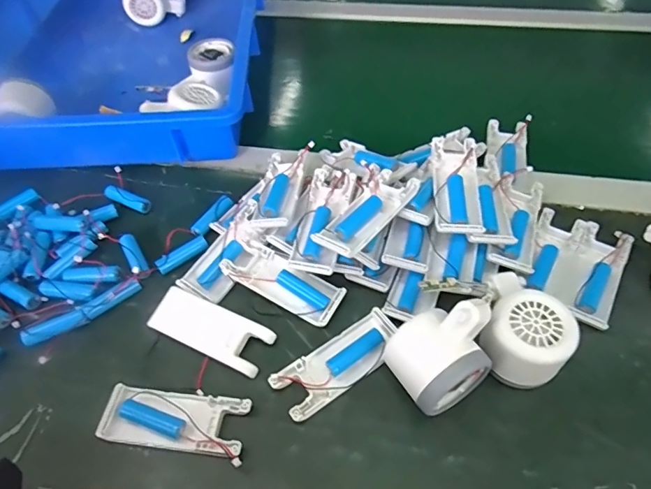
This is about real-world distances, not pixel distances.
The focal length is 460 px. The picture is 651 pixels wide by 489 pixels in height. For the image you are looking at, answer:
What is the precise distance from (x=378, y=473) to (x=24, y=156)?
48.3 cm

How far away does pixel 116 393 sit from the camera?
1.141 feet

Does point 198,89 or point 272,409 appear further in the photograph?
point 198,89

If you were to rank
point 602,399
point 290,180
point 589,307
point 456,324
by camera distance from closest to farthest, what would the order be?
point 456,324, point 602,399, point 589,307, point 290,180

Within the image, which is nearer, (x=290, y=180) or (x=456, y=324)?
(x=456, y=324)

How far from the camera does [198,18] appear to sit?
28.63 inches

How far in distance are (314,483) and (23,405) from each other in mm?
235

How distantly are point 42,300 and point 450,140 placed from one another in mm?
432

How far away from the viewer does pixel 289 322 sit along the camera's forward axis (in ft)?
1.277

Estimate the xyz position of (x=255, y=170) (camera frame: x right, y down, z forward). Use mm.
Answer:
(-76, -79, 496)

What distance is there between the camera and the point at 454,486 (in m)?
0.307

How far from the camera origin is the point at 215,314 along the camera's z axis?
382mm

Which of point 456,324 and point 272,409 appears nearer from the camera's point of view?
point 456,324

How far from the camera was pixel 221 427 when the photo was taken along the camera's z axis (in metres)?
0.341

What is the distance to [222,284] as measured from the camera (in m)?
0.408

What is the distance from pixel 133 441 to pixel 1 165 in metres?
0.364

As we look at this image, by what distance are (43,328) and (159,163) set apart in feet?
0.678

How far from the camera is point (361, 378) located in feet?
1.177

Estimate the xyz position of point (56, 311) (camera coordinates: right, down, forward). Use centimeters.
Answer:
(-23.4, 5.8, 40.2)

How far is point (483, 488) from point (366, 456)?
7.9cm

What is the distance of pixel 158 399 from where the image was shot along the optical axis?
0.348 metres

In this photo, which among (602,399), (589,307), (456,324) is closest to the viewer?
(456,324)

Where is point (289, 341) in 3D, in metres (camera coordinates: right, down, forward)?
(-0.030, 0.080, 0.379)
